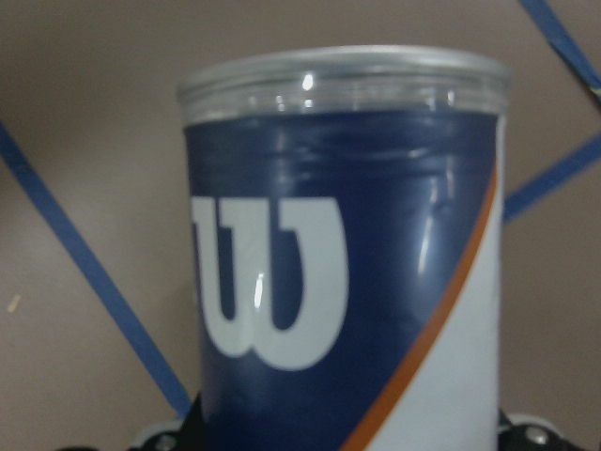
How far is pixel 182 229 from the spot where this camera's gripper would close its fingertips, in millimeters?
102

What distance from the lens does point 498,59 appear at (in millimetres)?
205

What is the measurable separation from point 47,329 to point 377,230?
20.1cm

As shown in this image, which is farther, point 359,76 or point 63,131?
point 63,131

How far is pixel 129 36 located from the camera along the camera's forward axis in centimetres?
21.0

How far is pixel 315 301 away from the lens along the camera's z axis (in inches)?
2.89

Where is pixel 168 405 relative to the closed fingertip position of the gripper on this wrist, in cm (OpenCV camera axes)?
(-7.7, 2.8, 5.0)

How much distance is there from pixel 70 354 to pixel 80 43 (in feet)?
0.495

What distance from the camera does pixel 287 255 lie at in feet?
0.241

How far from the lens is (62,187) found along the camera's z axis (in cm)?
21.1

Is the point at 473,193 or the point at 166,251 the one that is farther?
the point at 166,251

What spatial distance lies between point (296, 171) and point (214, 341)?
0.037 meters

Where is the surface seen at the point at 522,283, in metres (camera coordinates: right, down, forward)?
(0.105, 0.027, 0.206)

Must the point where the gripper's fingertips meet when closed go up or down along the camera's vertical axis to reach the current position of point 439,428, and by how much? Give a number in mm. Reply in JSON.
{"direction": "up", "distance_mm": 19}

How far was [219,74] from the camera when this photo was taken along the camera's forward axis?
206mm

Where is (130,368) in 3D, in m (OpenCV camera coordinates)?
(-0.083, 0.069, 0.211)

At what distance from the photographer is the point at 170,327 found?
0.690 ft

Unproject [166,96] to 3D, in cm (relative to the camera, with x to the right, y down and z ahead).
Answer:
(-6.5, -6.3, 21.0)

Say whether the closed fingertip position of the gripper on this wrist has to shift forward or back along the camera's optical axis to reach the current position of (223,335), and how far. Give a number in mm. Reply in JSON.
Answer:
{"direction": "back", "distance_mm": 78}

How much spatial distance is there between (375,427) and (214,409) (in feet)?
0.113

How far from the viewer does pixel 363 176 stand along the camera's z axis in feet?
0.235

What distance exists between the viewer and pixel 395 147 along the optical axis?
7.2 centimetres

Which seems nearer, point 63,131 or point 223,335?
point 223,335

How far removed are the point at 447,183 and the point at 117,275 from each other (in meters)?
0.179

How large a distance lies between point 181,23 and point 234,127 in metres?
0.163
